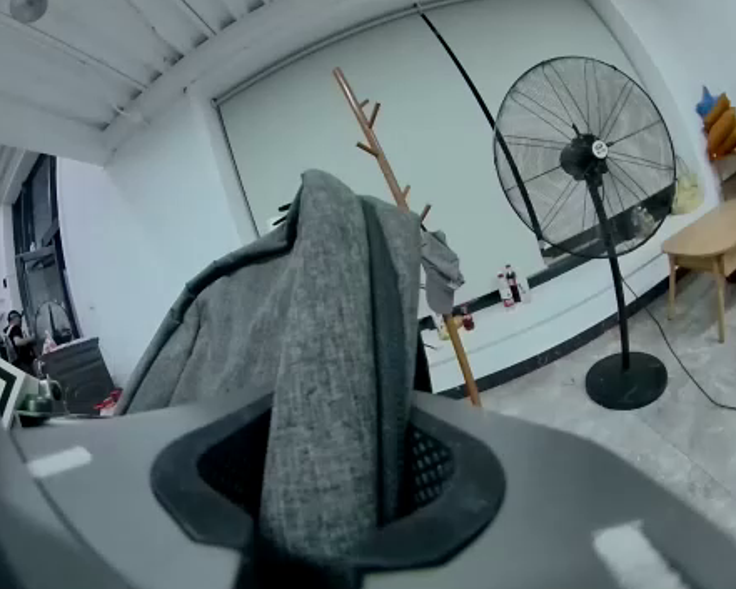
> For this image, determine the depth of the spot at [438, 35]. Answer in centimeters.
122.2 centimeters
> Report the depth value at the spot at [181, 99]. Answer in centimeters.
122.1 centimeters
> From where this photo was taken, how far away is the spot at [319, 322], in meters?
0.086 meters
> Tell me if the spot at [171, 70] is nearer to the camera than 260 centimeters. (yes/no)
yes
